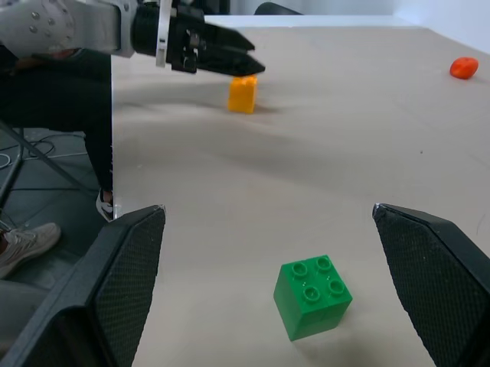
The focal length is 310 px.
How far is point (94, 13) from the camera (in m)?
0.278
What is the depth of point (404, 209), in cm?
9.1
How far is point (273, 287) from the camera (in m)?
0.200
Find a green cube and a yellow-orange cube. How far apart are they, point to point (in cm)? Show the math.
Green cube: pixel (313, 296), depth ≈ 16.4 cm
Yellow-orange cube: pixel (241, 92), depth ≈ 36.0 cm
Difference across the image ≈ 17.2 cm
Depth difference = 36.0 − 16.4 = 19.6 cm
Straight-line distance = √(difference across the image² + depth difference²) = √(17.2² + 19.6²) = 26.1 cm
